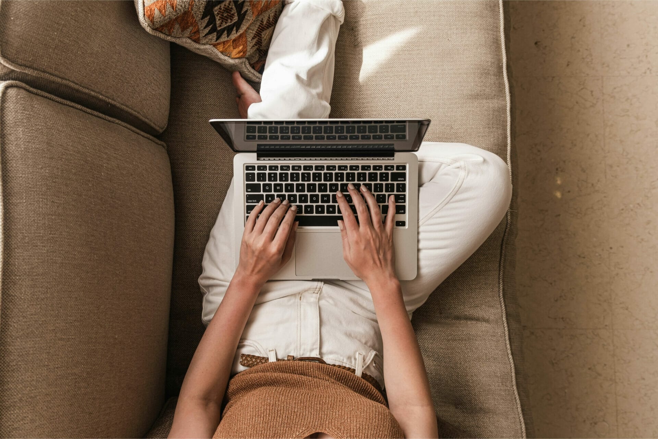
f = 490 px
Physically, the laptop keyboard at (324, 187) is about 10.6 in in length.
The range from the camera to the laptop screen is 30.6 in.
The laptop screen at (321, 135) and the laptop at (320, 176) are 2.8 in apart.
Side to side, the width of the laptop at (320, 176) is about 12.3 in.
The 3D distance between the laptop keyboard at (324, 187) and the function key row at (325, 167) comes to 1.3 in.
